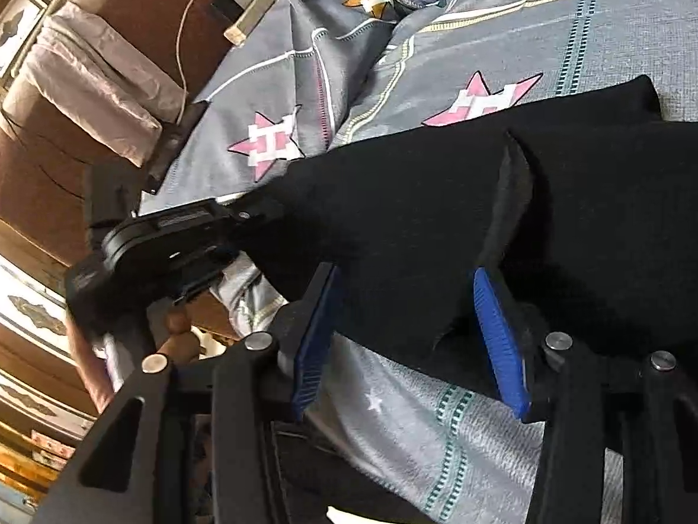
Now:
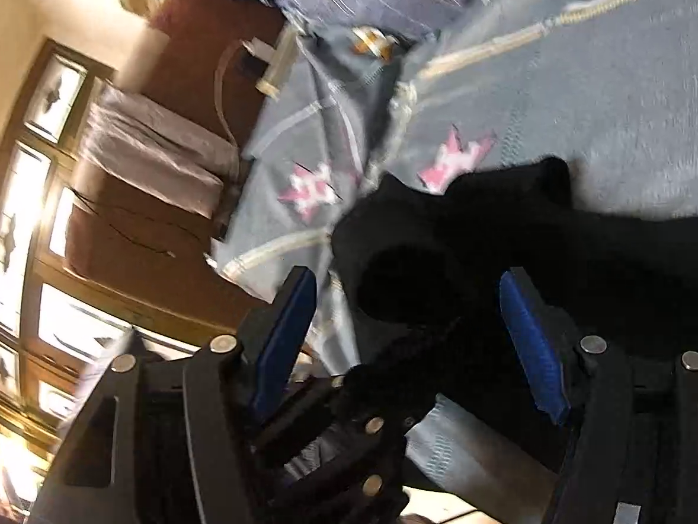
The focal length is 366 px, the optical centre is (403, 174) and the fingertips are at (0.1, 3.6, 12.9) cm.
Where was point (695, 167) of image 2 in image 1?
out of view
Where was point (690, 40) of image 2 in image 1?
out of view
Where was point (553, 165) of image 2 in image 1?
[649, 84]
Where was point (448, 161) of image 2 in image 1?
[471, 103]
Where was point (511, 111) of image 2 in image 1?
[563, 52]
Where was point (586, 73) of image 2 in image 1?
[653, 23]
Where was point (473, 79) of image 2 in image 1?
[497, 31]
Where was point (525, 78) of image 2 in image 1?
[578, 24]
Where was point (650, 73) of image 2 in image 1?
out of view
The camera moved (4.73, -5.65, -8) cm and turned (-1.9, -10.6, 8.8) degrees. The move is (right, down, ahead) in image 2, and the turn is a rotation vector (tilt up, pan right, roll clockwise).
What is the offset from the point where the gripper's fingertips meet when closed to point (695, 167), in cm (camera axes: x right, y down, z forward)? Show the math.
Match in image 1: out of view, so can't triangulate
Depth ~ 13.4 cm
Right of the camera ~ 14.0 cm
Down from the camera ~ -0.4 cm
From the fingertips = (right, down, depth) - fingertips = (14.0, -0.4, 13.4) - (0.1, 3.6, 12.9) = (13.9, -4.0, 0.5) cm
Between the fingers? no
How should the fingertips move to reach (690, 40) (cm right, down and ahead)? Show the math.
Match in image 1: out of view, so can't triangulate
Depth ~ 15.3 cm
Right of the camera ~ 16.7 cm
Down from the camera ~ -7.8 cm
From the fingertips = (right, down, depth) - fingertips = (16.7, -7.8, 15.3) - (0.1, 3.6, 12.9) = (16.6, -11.4, 2.4) cm
Between the fingers? no
